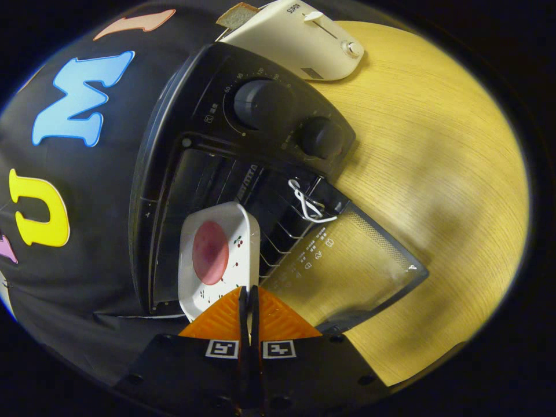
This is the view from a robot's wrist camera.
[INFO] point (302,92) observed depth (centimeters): 10.0
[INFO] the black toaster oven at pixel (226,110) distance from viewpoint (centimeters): 8.5
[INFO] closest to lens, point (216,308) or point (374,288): point (216,308)
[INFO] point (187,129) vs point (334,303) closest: point (187,129)
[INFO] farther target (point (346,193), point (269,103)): point (346,193)
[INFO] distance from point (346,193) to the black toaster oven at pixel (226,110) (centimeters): 15.8
